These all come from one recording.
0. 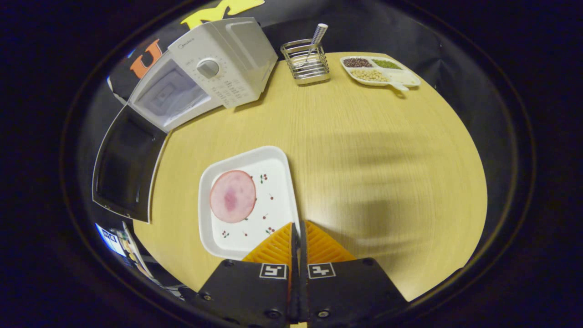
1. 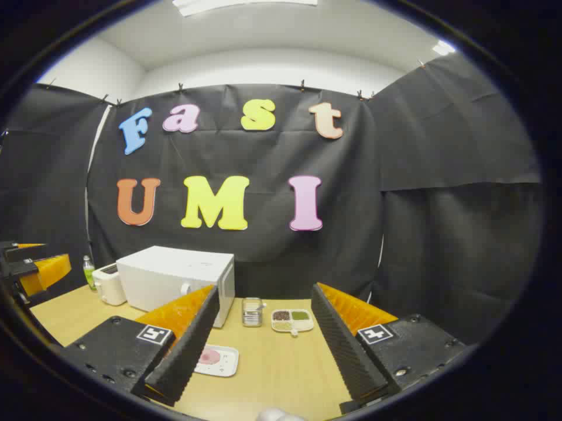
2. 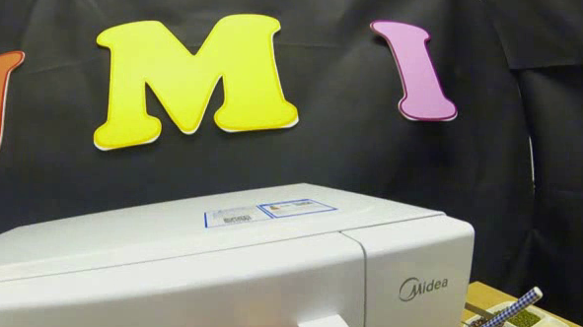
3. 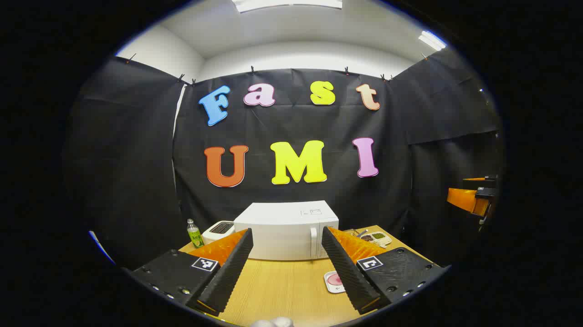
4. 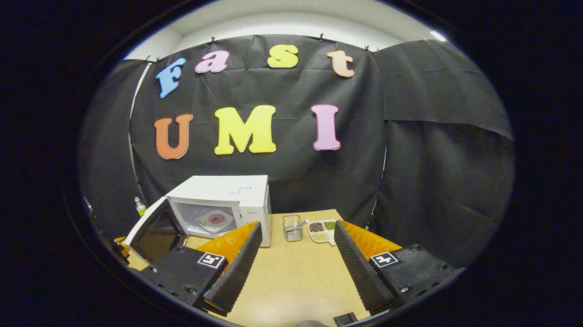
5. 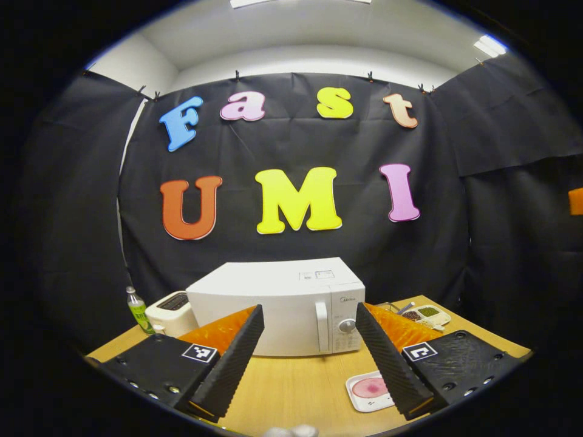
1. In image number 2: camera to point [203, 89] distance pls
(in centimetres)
50.8 cm
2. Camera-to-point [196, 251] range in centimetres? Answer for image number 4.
6.5 cm
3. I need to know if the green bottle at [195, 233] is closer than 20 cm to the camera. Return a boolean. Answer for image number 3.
False
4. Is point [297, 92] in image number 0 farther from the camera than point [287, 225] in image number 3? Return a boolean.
False
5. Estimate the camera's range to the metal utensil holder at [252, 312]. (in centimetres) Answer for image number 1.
62.5 cm
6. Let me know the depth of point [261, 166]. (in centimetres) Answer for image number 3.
87.1 cm
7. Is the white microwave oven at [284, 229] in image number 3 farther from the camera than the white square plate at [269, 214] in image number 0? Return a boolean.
True
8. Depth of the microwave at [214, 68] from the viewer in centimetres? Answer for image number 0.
16.0 cm
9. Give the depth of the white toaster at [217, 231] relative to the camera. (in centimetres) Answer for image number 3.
51.4 cm
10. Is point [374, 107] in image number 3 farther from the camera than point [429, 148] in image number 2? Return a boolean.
True
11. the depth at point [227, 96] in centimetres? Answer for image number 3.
88.1 cm
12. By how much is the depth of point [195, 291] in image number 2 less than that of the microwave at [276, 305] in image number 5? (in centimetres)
25.2 cm
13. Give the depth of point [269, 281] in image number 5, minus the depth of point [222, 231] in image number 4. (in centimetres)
-11.7 cm
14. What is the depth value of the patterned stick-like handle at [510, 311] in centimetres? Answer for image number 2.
21.3 cm
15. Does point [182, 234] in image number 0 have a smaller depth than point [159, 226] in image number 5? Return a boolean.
True
